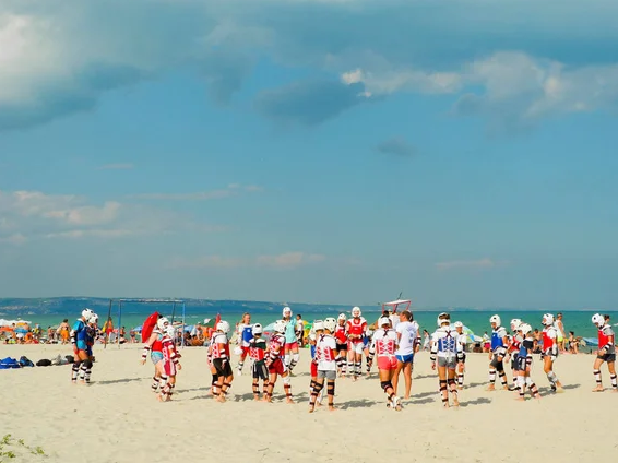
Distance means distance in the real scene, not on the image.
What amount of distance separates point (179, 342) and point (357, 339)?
2548 centimetres

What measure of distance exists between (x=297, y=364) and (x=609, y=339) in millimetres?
12763

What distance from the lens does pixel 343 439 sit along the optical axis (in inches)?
488

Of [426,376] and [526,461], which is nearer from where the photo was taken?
[526,461]

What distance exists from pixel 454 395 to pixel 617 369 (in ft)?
45.2

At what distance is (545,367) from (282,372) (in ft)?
24.8

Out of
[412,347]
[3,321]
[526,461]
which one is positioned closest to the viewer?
[526,461]

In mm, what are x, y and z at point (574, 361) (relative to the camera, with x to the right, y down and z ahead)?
(11917, 5855, 29532)

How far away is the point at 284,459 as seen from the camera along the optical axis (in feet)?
35.7

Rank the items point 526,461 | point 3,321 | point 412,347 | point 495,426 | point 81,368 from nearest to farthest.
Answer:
point 526,461
point 495,426
point 412,347
point 81,368
point 3,321

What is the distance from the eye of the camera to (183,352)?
3577cm

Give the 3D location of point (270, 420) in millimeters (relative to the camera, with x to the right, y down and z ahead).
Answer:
(-828, 4054, 14170)

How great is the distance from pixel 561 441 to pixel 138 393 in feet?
36.4

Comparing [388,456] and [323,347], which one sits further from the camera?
[323,347]

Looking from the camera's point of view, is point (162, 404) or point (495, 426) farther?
point (162, 404)

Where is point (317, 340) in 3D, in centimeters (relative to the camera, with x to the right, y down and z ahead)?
(19, 257, 1560)

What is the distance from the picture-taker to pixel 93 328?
1987 centimetres

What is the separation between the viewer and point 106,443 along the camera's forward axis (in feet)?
38.5

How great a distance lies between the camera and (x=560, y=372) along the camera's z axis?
80.0 feet

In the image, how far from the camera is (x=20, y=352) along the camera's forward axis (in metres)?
36.8

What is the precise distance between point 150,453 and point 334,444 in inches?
127

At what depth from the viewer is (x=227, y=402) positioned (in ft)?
54.9

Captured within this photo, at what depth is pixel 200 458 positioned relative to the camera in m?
10.8
